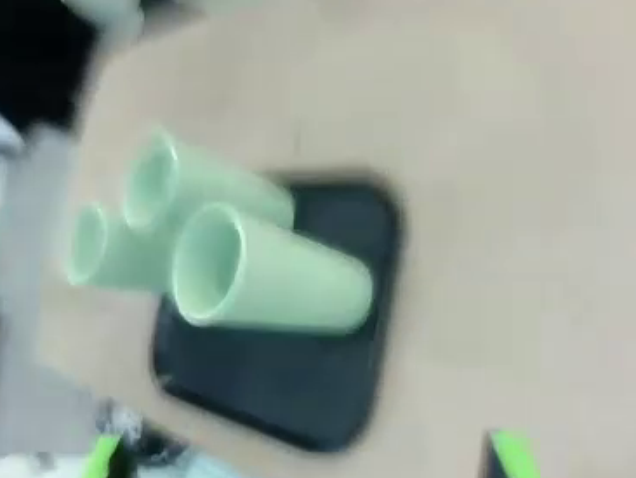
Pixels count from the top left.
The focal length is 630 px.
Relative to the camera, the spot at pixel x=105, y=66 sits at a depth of 43.1 inches.
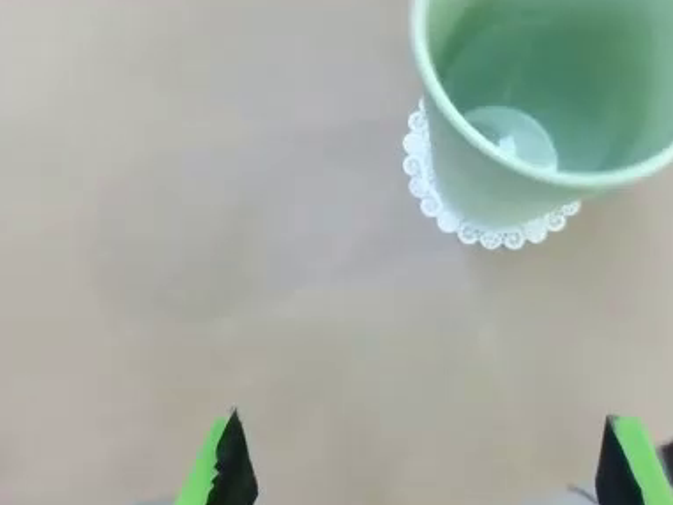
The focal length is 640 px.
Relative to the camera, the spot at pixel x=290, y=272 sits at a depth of 12.7 inches.
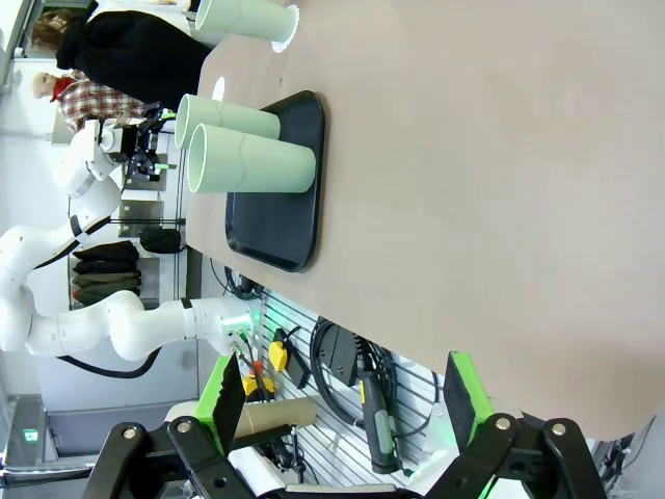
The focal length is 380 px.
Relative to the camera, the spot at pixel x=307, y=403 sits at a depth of 30.9 inches.
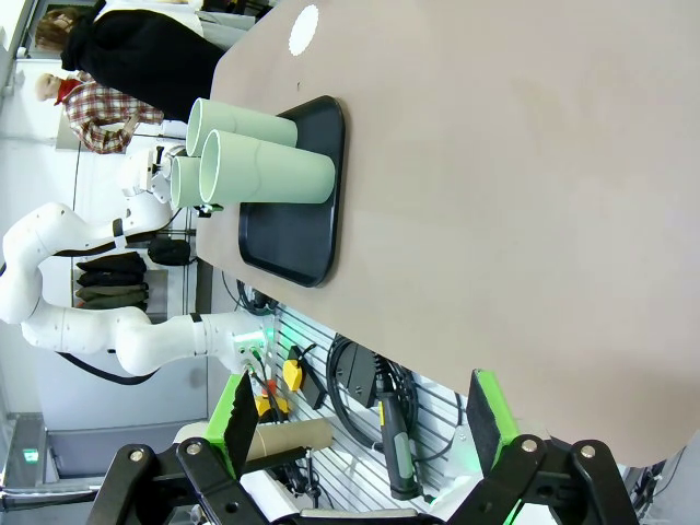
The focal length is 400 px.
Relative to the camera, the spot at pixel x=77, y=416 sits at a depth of 141.2 inches.
